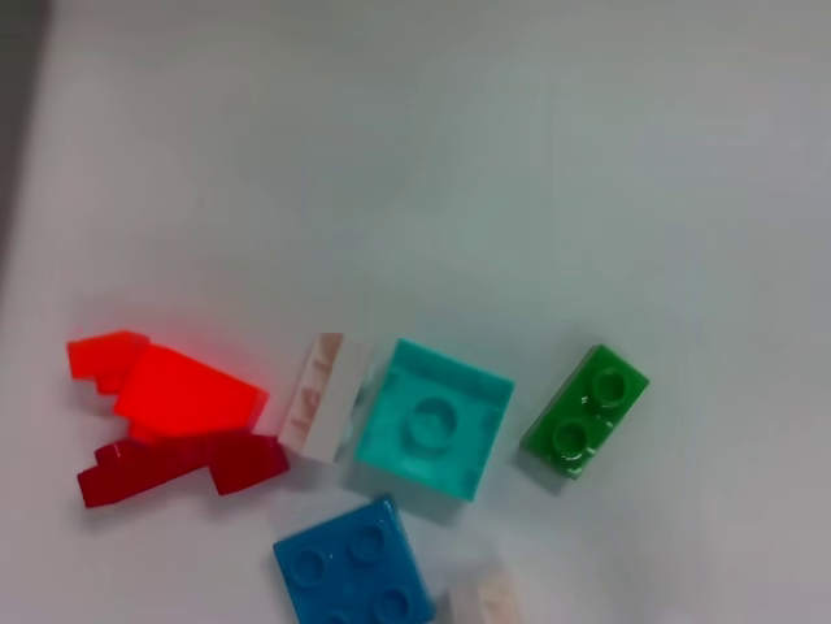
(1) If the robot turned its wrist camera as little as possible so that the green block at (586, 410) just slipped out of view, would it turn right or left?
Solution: left
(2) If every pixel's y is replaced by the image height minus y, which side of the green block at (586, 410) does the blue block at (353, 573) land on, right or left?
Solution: left
